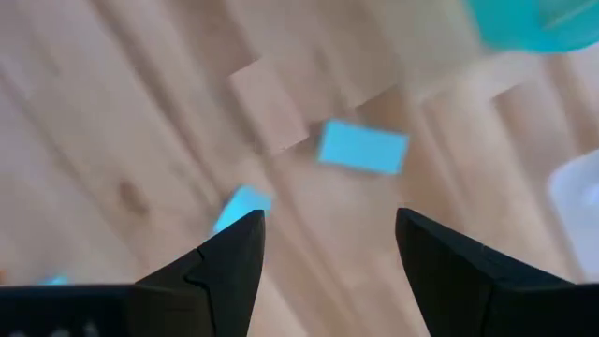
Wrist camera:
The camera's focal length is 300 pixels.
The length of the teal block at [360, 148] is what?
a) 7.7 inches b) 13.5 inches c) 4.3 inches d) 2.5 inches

d

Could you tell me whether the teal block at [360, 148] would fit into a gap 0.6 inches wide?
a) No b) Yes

a

